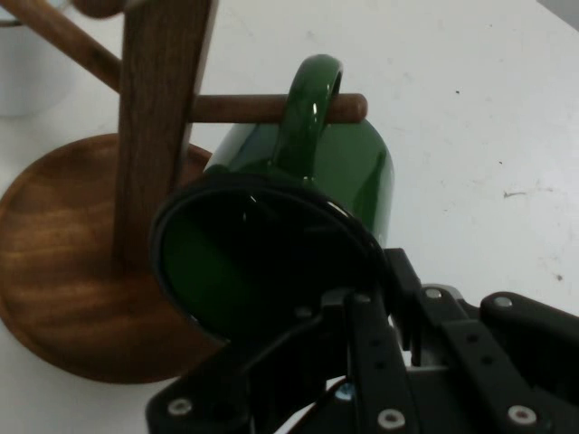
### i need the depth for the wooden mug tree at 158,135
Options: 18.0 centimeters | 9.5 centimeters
18.0 centimeters

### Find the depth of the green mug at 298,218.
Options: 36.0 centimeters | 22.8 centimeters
22.8 centimeters

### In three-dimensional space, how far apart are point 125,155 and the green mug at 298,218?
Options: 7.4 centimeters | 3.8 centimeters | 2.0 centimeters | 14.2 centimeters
7.4 centimeters

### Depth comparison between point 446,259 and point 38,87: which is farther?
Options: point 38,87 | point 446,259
point 446,259

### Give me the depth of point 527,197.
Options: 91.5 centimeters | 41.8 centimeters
41.8 centimeters

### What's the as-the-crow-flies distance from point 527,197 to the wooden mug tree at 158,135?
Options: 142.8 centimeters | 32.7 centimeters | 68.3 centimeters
32.7 centimeters

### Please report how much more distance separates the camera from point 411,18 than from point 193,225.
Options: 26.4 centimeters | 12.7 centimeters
26.4 centimeters

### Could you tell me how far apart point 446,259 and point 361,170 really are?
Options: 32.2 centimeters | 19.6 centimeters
19.6 centimeters

